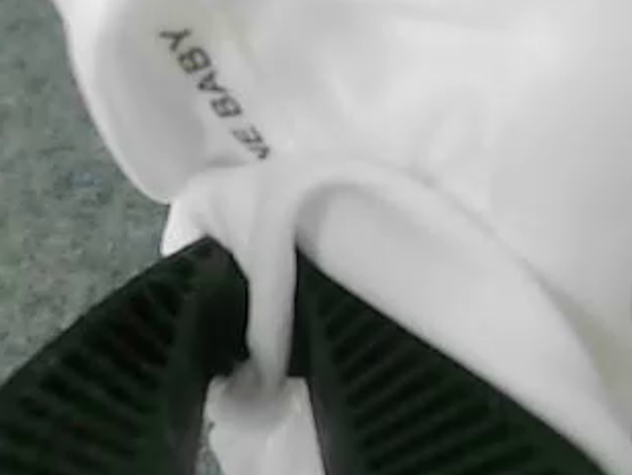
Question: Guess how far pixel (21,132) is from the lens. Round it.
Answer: 11 centimeters

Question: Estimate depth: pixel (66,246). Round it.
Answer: 12 centimeters

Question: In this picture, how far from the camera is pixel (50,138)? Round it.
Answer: 11 centimeters

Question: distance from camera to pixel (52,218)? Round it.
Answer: 12 centimeters

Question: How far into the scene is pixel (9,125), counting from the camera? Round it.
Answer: 11 centimeters

